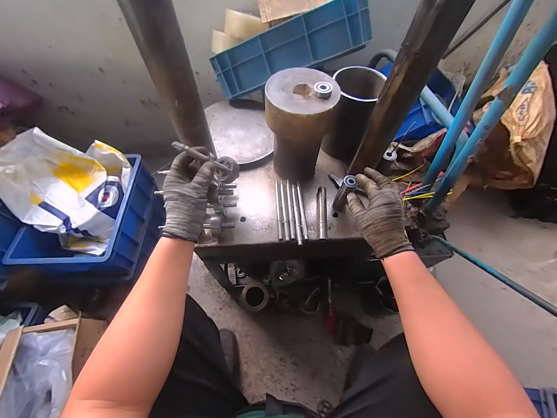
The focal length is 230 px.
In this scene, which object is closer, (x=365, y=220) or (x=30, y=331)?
(x=365, y=220)

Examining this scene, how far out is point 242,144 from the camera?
650 millimetres

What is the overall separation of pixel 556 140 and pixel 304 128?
4.247 ft

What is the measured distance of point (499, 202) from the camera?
1.076 metres

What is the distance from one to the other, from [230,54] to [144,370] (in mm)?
721

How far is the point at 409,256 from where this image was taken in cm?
40.1

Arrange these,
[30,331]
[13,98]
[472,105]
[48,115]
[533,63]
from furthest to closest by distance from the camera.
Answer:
[48,115], [13,98], [30,331], [472,105], [533,63]

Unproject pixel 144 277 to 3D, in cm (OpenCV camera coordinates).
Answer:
(-21.1, 10.8, 37.0)

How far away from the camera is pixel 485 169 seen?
983 millimetres

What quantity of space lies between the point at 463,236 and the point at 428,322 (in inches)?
37.04

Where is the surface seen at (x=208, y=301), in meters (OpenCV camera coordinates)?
(-0.260, 0.345, 0.873)

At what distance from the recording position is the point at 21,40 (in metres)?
0.779

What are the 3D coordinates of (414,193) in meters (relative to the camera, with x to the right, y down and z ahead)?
(0.386, -0.044, 0.664)

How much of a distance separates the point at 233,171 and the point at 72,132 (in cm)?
112.3

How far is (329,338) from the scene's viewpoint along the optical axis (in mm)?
835

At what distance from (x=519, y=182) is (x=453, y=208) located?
0.781 ft

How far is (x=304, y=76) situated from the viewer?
0.481m

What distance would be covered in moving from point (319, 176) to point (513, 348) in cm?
100.7

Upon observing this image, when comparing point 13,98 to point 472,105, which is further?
point 13,98

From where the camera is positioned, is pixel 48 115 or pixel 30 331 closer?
pixel 30 331

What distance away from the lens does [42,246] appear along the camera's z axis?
0.745m

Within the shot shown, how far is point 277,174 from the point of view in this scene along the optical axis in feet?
2.049

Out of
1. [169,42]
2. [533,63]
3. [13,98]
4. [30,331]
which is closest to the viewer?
[169,42]
